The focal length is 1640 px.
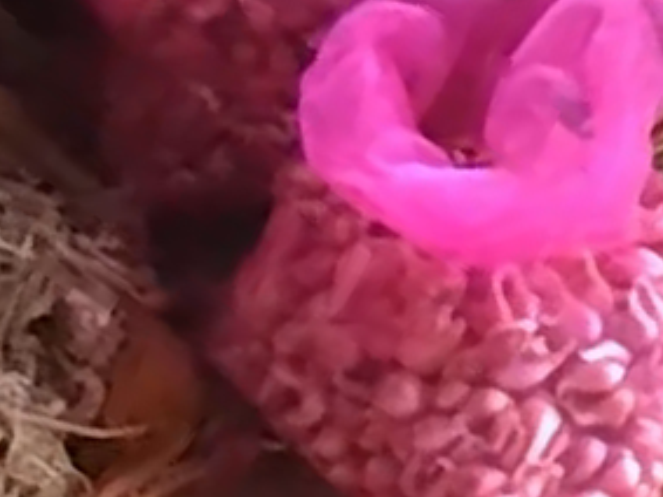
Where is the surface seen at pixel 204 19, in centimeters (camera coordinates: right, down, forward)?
(-9.8, -17.7, 127.1)

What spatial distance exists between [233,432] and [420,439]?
20.4 centimetres

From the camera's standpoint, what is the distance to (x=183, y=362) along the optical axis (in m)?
1.251

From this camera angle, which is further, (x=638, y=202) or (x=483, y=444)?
(x=638, y=202)

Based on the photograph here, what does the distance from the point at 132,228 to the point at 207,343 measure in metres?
0.138

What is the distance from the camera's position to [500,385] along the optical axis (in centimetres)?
105.6

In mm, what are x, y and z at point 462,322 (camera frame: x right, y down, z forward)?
(88, 50, 1106)

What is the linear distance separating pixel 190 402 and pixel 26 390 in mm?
133

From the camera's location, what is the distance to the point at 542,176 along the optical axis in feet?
3.500

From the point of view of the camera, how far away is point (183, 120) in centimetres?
131.8

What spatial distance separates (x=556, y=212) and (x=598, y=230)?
1.76 inches

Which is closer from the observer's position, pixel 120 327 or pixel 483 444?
pixel 483 444

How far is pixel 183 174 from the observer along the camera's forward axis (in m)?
1.333

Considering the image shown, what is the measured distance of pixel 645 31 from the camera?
111.5cm

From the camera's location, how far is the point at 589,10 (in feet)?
3.639

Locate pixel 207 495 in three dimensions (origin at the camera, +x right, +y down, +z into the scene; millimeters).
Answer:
(-89, 178, 1185)

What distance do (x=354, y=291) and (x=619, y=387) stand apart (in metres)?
0.197

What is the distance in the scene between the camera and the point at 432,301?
1130mm

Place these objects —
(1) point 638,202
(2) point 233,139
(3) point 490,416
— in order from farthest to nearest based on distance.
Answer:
(2) point 233,139
(1) point 638,202
(3) point 490,416

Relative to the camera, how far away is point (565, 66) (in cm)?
110.0

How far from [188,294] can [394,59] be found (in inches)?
12.29

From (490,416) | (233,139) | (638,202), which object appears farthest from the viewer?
(233,139)

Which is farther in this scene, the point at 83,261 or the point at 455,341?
the point at 83,261
